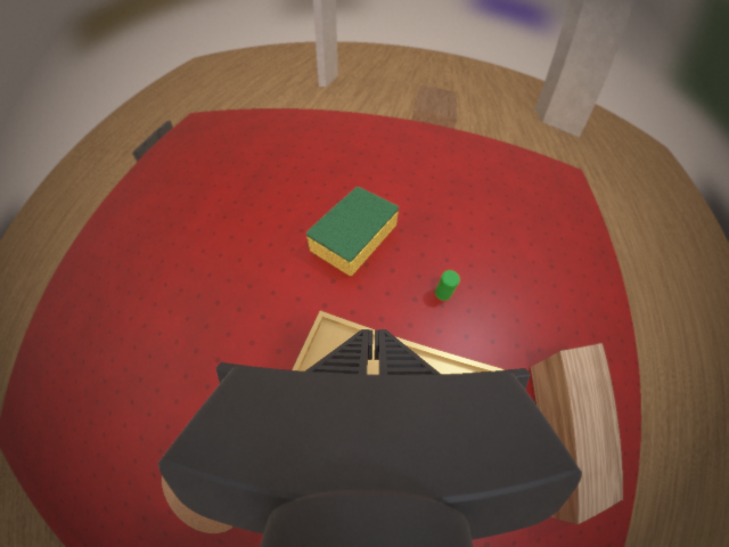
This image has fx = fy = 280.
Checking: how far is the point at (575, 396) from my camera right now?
18.4cm
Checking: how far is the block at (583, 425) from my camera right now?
16.9cm
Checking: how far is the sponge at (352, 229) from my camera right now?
30.4cm
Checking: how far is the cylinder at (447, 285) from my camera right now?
27.1cm
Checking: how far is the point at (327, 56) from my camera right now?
193.4cm
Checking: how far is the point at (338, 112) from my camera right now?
52.1cm
